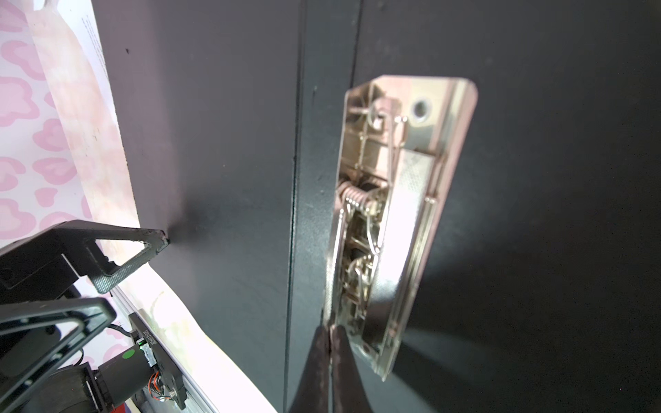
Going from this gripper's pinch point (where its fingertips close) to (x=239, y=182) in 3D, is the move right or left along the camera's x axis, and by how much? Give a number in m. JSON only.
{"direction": "left", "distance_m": 0.043}

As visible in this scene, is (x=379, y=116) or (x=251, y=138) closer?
(x=379, y=116)

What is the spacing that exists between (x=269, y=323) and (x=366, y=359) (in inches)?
2.47

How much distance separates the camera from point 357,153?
7.4 cm

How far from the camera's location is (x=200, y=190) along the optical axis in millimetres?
139

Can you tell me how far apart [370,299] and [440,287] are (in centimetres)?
2.6

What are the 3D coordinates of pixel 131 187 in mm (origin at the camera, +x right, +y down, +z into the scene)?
(-200, -19, 235)

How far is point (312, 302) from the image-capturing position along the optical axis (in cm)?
10.7

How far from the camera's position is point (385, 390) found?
0.095 meters

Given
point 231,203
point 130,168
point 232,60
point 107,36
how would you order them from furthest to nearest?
point 130,168
point 107,36
point 231,203
point 232,60

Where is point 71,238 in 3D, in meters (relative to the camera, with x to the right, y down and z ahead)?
(-0.215, 0.024, 0.193)

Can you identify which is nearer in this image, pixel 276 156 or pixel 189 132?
pixel 276 156

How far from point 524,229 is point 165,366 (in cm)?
44.7

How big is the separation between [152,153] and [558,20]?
21.9 centimetres

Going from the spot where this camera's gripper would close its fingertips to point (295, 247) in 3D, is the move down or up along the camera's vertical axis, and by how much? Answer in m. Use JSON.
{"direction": "up", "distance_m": 0.034}

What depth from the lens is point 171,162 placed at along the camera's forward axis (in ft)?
0.509

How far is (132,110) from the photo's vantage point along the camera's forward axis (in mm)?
177

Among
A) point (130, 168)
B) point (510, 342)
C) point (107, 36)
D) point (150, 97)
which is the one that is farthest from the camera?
point (130, 168)

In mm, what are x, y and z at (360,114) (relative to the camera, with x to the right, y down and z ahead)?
(10, -26, 69)

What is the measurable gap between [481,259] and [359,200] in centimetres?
3.7

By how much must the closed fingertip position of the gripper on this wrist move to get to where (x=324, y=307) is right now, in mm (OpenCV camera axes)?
(-1, -10, 6)

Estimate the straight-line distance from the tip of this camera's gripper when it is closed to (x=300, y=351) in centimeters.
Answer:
4.0

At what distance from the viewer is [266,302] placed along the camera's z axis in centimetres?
12.9

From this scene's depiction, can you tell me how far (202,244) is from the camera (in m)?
0.160

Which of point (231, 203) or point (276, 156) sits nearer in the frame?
point (276, 156)

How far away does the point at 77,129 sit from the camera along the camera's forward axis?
0.340 metres

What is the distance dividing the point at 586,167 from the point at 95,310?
0.209 meters
